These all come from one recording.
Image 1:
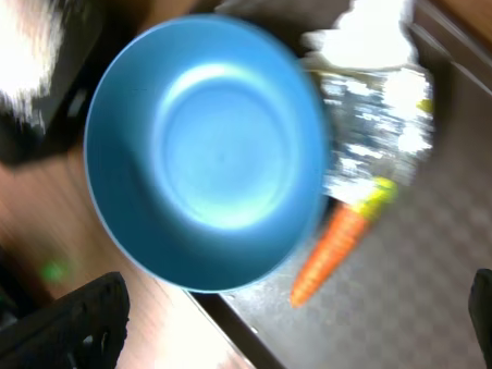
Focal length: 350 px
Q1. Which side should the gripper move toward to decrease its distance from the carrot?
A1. right

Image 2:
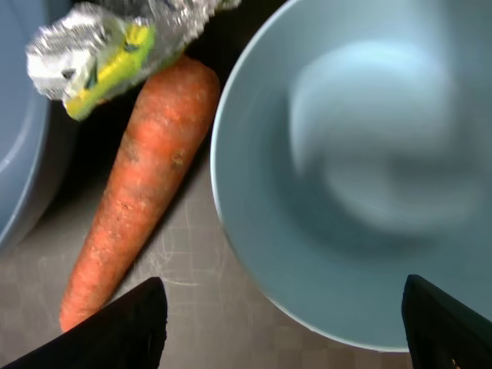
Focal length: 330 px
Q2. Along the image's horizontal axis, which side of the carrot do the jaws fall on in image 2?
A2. right

